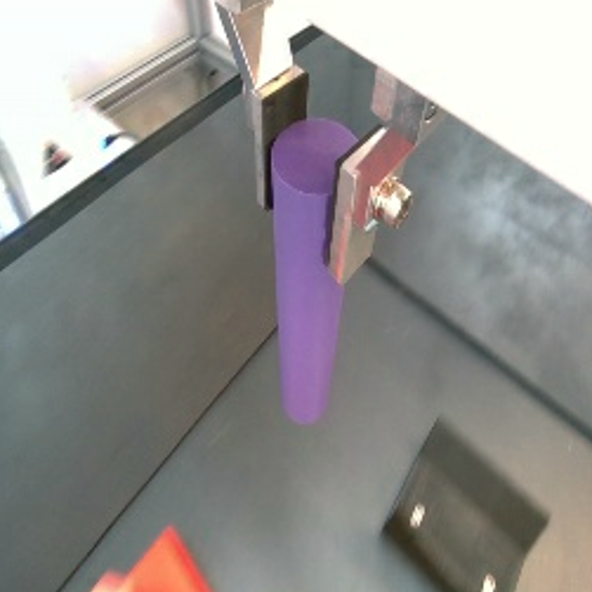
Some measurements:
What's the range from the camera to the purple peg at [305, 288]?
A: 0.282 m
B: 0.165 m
B
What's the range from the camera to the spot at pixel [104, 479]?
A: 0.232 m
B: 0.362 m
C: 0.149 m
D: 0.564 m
B
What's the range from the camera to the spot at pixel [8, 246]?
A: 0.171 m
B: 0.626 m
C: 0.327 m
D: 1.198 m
C
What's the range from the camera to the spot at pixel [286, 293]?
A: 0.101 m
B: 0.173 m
B
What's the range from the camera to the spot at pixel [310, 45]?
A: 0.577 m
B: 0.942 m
A
